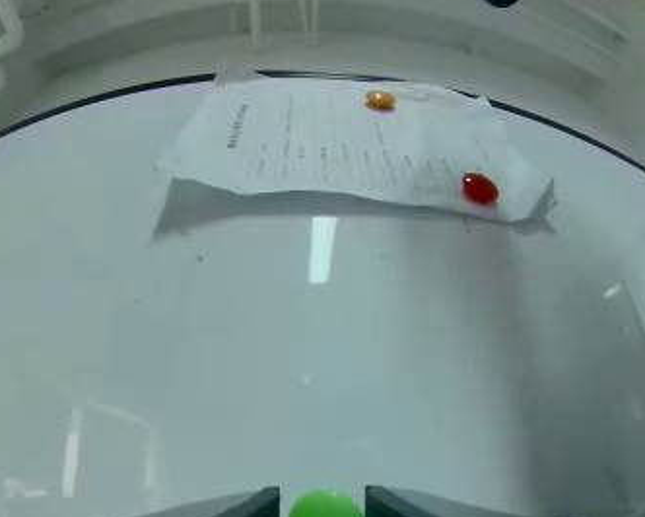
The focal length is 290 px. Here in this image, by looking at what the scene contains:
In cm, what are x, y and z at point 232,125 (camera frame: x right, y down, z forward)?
(-7.1, -11.0, 23.6)

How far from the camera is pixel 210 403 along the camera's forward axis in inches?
4.32

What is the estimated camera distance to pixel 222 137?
222 mm

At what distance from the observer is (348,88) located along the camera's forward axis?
1.010 feet

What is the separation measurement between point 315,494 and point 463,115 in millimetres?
353

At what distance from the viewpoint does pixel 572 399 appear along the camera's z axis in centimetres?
11.9

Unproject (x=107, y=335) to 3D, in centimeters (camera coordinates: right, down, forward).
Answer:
(-10.9, 3.3, 12.6)

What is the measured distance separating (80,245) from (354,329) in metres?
0.178

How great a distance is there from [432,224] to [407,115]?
5.88 inches

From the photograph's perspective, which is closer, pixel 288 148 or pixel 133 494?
pixel 133 494

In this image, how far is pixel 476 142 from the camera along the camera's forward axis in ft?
0.863

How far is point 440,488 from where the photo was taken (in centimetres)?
9.2

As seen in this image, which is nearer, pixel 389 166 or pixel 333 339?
pixel 333 339

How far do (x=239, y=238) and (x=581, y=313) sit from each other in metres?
0.222

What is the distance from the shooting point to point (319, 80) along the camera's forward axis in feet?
1.039

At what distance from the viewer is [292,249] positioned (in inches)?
6.46

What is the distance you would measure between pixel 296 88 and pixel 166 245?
0.728 feet

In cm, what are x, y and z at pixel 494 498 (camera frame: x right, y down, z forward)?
(7.8, 10.0, 8.9)

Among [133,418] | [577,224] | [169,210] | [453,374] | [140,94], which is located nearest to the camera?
[133,418]

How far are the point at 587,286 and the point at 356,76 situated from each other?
31.2 cm

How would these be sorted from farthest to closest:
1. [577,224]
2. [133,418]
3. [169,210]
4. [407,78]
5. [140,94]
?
[407,78] > [140,94] > [577,224] > [169,210] > [133,418]

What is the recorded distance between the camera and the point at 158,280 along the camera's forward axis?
147 mm

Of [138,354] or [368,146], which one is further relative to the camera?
[368,146]
